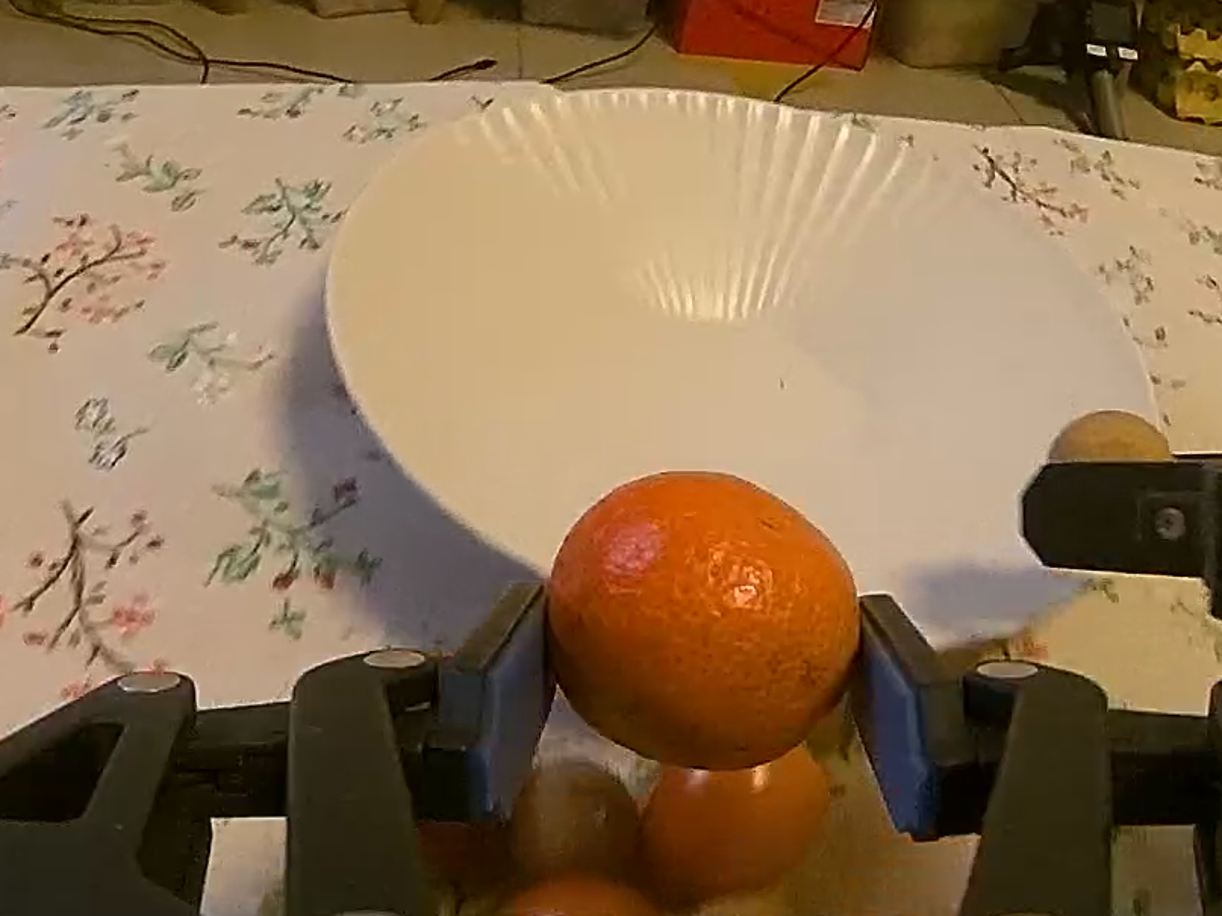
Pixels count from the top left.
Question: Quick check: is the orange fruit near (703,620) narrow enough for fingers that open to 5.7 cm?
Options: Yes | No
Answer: Yes

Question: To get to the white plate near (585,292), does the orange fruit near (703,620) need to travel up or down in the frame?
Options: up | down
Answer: up

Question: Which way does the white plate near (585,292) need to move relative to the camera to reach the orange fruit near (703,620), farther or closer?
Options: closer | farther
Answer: closer

